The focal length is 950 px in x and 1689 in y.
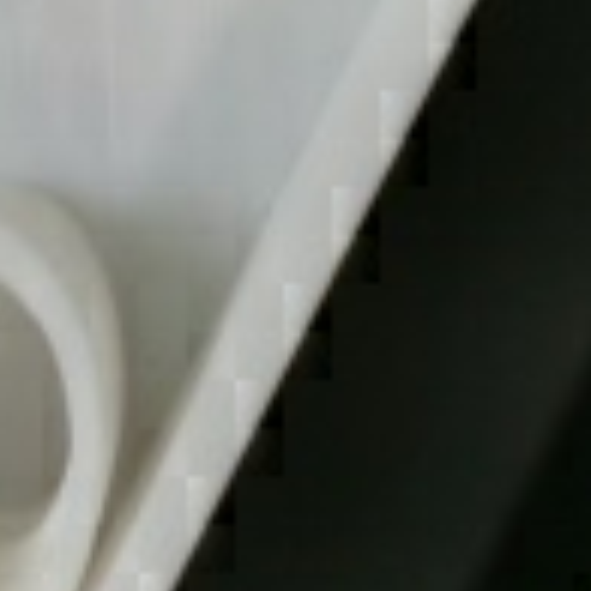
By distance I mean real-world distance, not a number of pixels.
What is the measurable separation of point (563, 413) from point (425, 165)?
0.104 feet

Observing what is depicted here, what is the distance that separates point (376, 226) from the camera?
0.146 meters

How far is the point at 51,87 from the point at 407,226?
0.178ft

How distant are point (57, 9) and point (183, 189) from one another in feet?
0.077

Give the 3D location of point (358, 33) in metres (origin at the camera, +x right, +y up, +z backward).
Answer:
(0.010, 0.022, -0.143)

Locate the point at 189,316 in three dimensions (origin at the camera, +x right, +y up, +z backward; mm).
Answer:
(-16, -2, -145)

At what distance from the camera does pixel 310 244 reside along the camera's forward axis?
119 millimetres

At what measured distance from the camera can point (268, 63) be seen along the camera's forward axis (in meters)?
0.143

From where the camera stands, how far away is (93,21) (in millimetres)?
141

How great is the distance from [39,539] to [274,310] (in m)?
0.041

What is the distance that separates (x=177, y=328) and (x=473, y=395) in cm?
4.6

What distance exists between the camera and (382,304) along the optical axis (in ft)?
0.481

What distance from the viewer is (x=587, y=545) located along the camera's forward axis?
15.2 cm

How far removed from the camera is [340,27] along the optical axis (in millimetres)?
143

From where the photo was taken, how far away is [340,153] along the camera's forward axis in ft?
0.385

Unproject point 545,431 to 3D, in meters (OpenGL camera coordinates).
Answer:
(0.040, -0.012, -0.150)

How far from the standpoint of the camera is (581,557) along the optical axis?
15.2 centimetres
